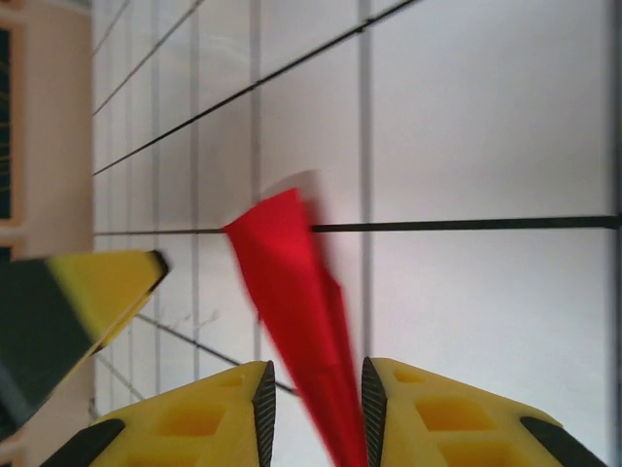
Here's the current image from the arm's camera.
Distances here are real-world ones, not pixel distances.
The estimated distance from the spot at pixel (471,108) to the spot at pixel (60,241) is 70.8 centimetres.
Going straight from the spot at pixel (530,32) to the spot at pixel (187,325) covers 33.3 centimetres.
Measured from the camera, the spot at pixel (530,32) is 13.3 centimetres away.
